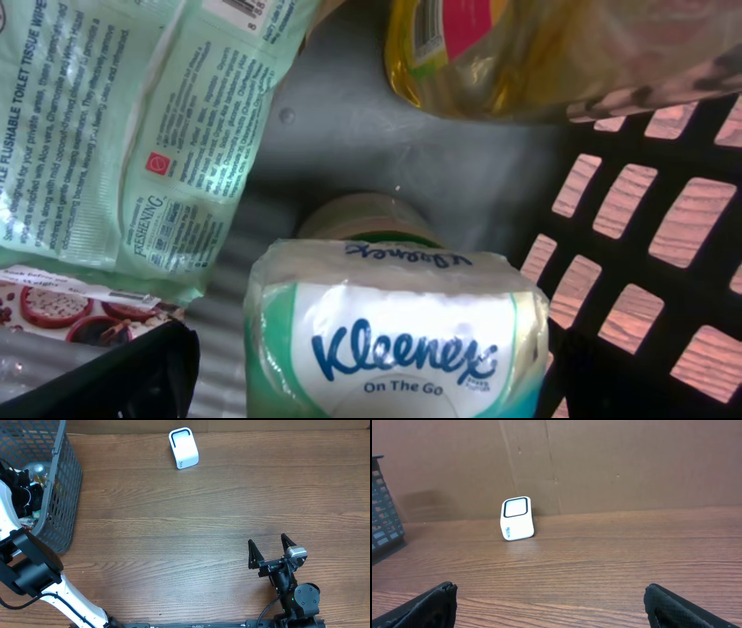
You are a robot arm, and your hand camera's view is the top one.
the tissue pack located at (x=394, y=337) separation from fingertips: 4 centimeters.
